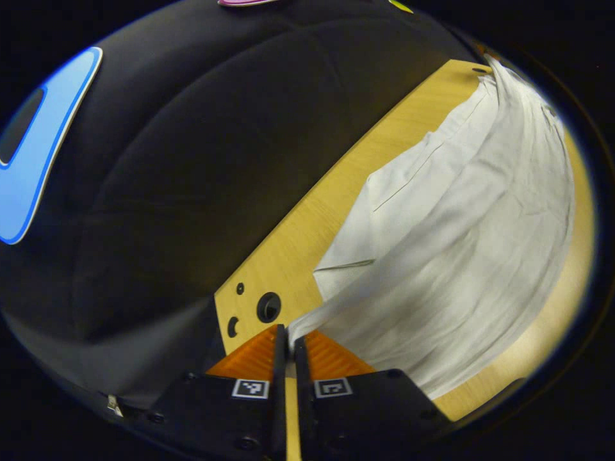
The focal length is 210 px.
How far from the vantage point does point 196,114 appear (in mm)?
139

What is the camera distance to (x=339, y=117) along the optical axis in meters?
0.249

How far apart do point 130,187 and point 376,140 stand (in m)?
0.353

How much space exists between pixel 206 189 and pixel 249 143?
76 millimetres

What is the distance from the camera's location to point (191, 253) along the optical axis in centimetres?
26.0

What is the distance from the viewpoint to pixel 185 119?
13.6cm

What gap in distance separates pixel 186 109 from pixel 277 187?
17.4 cm

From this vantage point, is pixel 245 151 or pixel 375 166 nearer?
pixel 245 151

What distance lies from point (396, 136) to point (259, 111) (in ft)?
0.728

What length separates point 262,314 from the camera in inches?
11.32

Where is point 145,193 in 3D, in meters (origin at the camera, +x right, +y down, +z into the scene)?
(-0.163, -0.044, 0.158)

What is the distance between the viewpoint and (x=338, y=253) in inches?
9.92

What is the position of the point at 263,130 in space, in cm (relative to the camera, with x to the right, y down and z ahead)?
(-4.6, -12.7, 19.9)

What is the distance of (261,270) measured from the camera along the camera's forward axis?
33.3 cm

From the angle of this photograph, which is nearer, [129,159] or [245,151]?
[129,159]

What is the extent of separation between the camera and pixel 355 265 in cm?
23.0

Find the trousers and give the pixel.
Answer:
(455,244)

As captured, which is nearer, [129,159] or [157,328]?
[129,159]

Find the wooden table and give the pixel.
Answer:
(287, 250)
